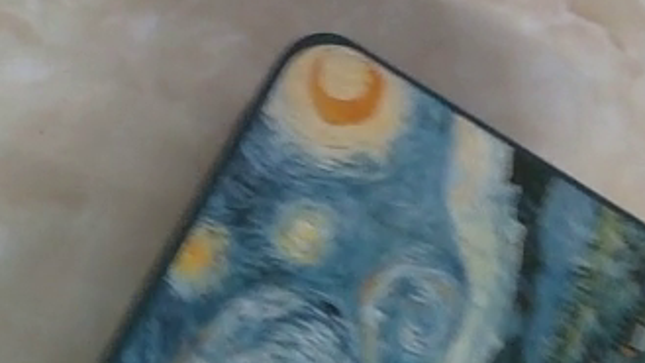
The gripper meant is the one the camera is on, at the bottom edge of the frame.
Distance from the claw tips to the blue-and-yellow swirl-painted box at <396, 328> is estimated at 9.6 cm.
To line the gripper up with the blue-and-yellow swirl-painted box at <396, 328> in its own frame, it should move 1.9 cm right and 6.4 cm down.
